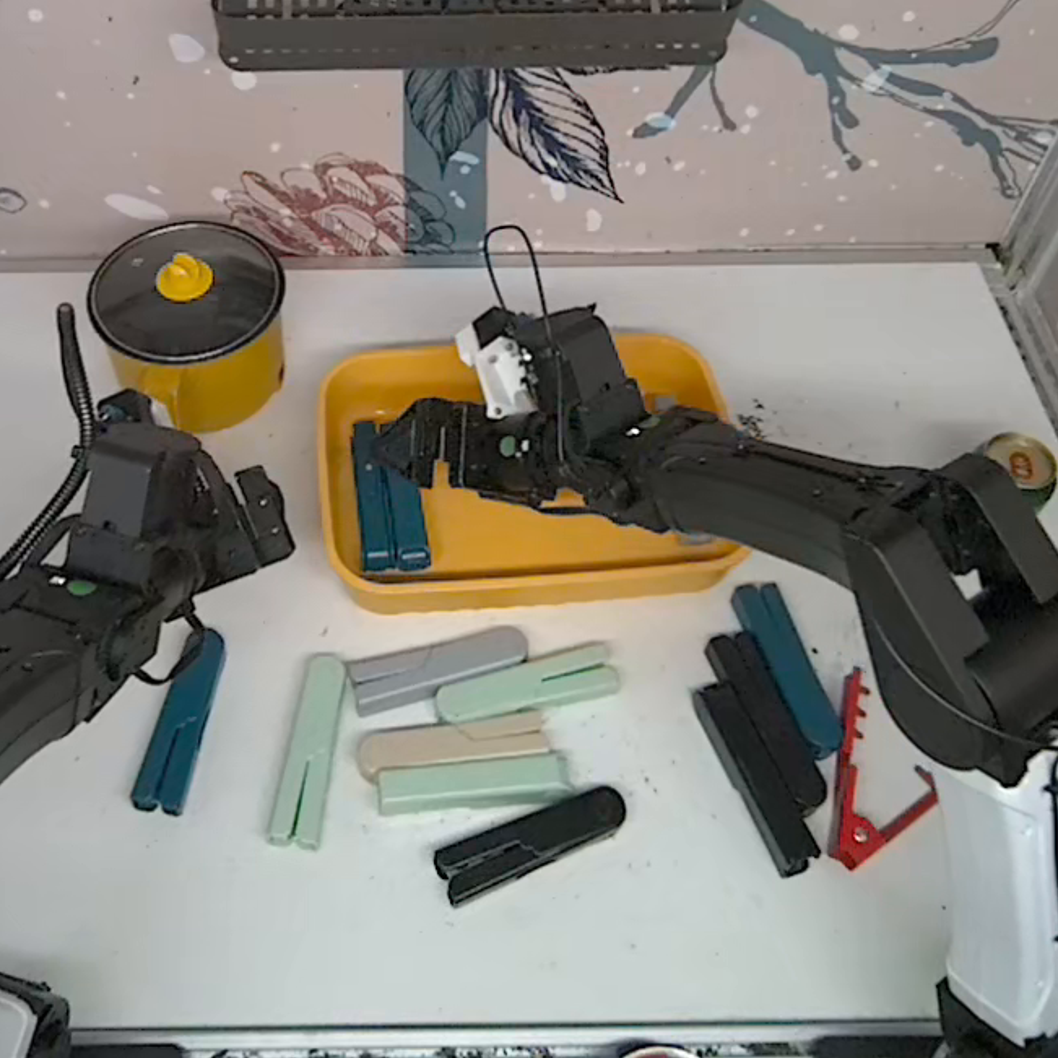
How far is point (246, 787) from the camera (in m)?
0.88
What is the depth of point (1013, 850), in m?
0.59
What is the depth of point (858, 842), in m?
0.83
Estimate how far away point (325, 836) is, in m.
0.86
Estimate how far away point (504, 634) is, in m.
0.96
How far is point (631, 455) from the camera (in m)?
0.74
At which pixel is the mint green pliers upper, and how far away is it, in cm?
(590, 668), 92.3 cm
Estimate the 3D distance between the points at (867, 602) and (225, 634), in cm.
54.7
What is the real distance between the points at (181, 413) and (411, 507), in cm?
21.1
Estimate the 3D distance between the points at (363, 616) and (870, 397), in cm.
53.2
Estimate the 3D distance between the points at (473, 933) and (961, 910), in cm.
32.7
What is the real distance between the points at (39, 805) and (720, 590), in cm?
56.0
